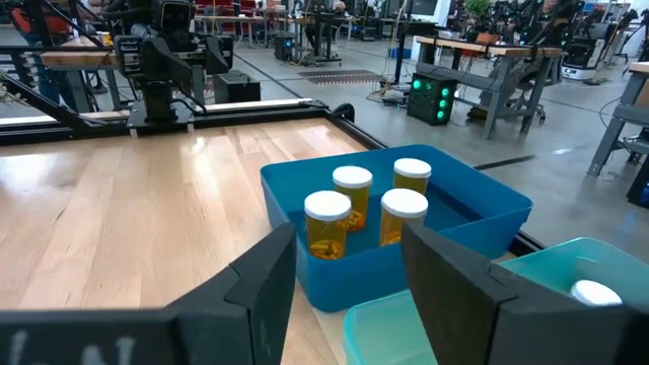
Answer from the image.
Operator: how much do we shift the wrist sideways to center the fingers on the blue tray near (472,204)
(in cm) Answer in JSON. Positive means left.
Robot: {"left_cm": -17.7}
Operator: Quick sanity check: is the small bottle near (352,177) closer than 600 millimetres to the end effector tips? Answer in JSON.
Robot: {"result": true}
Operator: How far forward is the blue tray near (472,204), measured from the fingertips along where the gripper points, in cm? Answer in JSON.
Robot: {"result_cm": 28.7}
